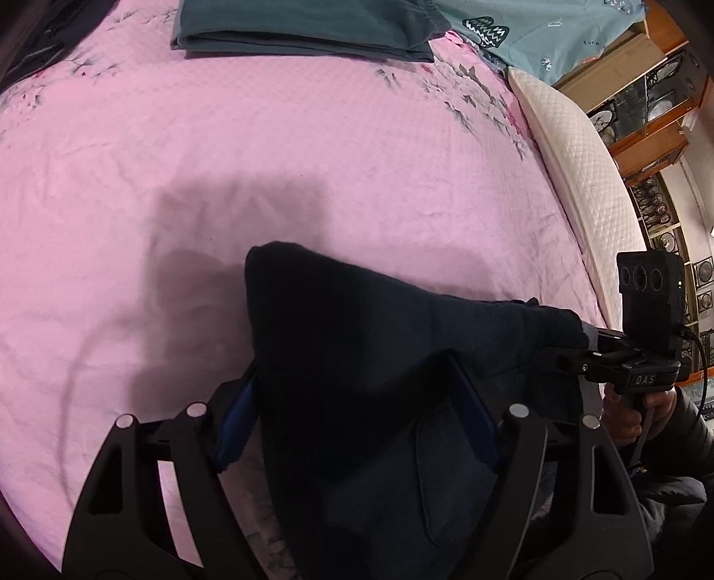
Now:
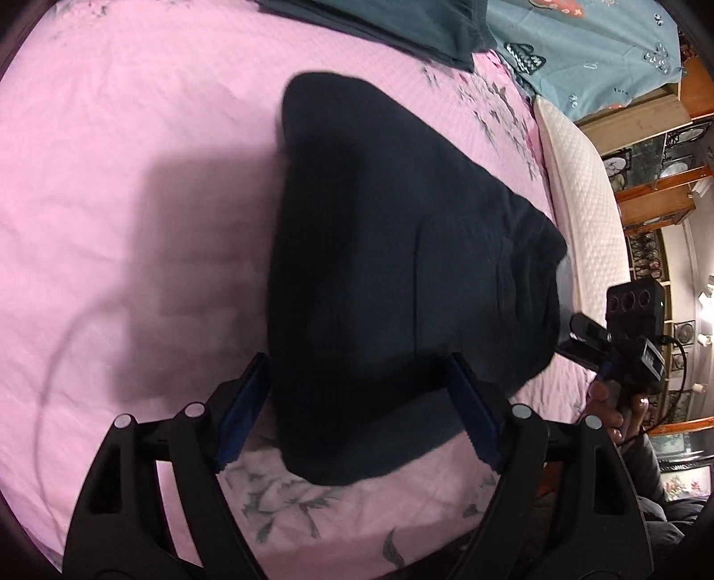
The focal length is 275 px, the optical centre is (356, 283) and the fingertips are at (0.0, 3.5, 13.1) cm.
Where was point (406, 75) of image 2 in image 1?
[360, 83]
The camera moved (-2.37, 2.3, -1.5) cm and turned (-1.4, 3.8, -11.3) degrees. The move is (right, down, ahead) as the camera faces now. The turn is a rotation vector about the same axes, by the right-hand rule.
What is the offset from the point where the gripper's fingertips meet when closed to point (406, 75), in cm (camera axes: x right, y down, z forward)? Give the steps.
In image 1: (360, 83)
Lens distortion: too large to triangulate
Depth by eye: about 21.9 cm
Right of the camera: about 5.1 cm
Down from the camera: about -21.4 cm
Offset = (right, down, depth) - fingertips = (5.1, -21.4, 21.9) - (0.0, 3.5, 13.1) = (5.1, -24.9, 8.8) cm
Is that point where the fingertips would close? no
